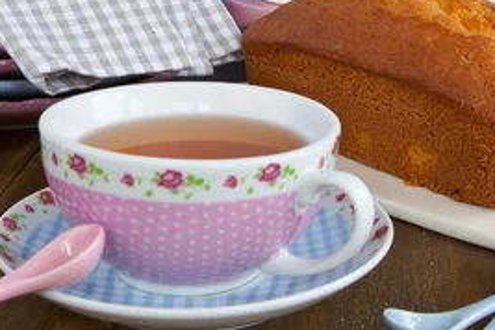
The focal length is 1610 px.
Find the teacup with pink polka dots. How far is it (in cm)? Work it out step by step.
Pixel: (199, 193)
Opposite edges: (43, 164), (373, 212)
Apparent size = sqrt((373 - 43)^2 + (212 - 164)^2) = 333 px
True size ≈ 13.6 cm
Depth = focal length * true size / apparent size = 1610 * 13.6 / 333 = 65.8 cm
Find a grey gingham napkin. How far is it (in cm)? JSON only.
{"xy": [86, 17], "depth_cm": 88.3}
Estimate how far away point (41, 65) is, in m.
0.841
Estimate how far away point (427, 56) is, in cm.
79.8
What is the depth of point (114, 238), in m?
0.658
